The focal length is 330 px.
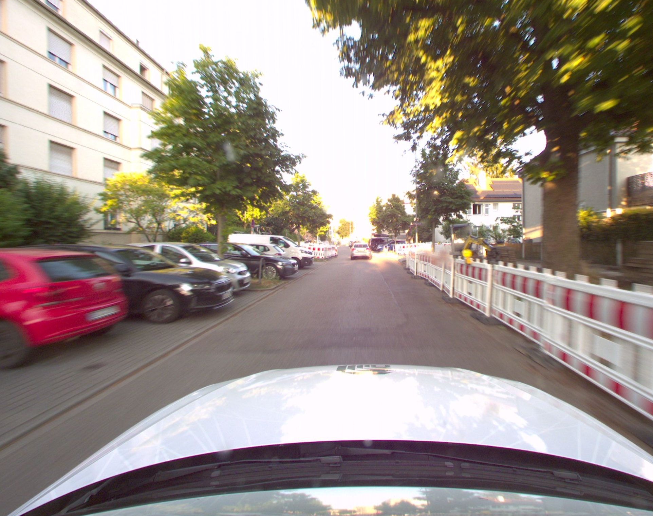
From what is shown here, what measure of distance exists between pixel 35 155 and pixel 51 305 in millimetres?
18690

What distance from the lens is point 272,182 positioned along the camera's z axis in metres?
12.3

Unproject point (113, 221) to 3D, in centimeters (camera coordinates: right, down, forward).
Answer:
(-1466, -256, 2454)

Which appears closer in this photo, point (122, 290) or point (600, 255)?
point (122, 290)

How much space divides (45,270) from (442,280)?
28.5 ft

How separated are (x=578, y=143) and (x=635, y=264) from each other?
3003 mm

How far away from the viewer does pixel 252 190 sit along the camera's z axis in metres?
12.0

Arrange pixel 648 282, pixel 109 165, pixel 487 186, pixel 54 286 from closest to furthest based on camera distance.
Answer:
pixel 54 286 < pixel 648 282 < pixel 109 165 < pixel 487 186

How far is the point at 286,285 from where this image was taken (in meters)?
12.3

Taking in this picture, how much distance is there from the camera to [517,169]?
834cm

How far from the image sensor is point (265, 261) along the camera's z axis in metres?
13.0

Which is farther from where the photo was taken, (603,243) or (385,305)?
(603,243)

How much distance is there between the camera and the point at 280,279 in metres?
12.8

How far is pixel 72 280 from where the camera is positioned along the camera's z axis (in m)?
4.85

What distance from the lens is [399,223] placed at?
38.2 metres

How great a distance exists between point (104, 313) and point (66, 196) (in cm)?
1128

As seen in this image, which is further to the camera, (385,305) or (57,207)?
(57,207)

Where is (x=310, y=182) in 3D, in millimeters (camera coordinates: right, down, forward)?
(-1159, -6059, 26610)

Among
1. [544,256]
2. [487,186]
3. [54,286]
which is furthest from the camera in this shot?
[487,186]

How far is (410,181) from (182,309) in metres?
19.8

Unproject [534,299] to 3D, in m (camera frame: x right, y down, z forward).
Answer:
(3.03, 0.59, 4.54)

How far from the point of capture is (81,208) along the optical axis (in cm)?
1413

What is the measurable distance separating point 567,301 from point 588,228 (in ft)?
41.9
